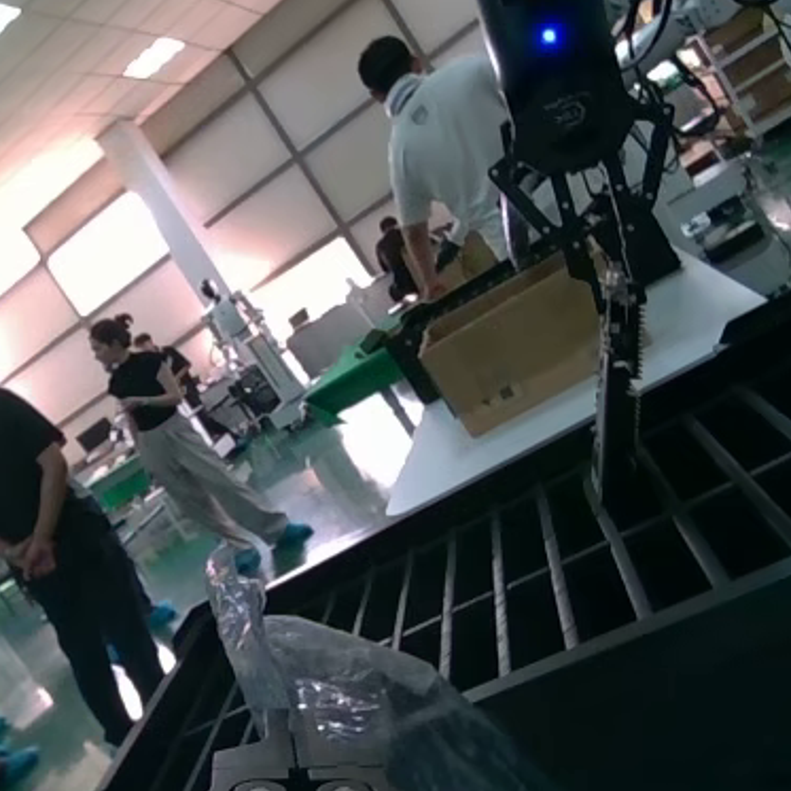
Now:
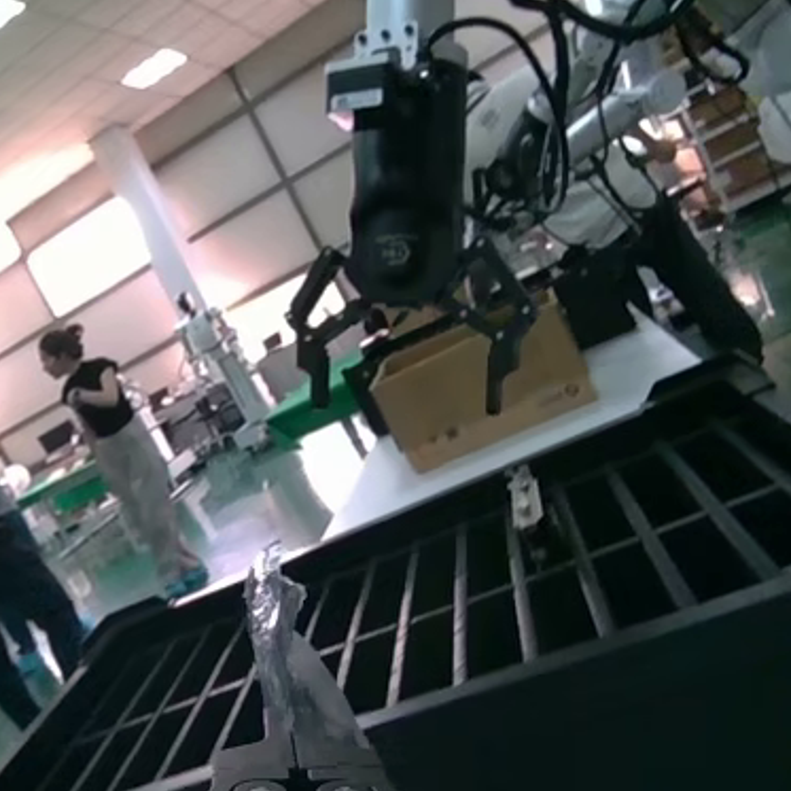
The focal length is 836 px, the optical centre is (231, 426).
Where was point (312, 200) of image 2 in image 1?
[326, 172]
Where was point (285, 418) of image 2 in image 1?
[324, 394]
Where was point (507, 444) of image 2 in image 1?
[563, 399]
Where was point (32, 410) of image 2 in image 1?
[70, 410]
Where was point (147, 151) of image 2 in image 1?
[155, 142]
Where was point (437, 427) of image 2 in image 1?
[490, 388]
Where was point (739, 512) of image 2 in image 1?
out of view
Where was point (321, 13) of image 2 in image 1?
out of view
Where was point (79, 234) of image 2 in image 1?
[96, 231]
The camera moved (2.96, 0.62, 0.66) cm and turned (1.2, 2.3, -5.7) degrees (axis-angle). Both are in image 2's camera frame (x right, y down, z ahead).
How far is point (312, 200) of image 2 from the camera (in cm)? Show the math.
In image 1: (326, 172)
Lens distortion: small
Corrected for the turn = (326, 172) rotated by (-1.2, -2.3, 5.7) degrees = (315, 201)
Parallax in x = 315 - 312 = 3 px, too small to triangulate
Depth ≈ 696.9 cm
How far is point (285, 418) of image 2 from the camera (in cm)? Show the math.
In image 1: (324, 394)
Lens distortion: small
Corrected for the turn = (324, 394) rotated by (-1.2, -2.3, 5.7) degrees = (292, 419)
Parallax in x = 292 - 285 = 7 px, too small to triangulate
Depth ≈ 296.2 cm
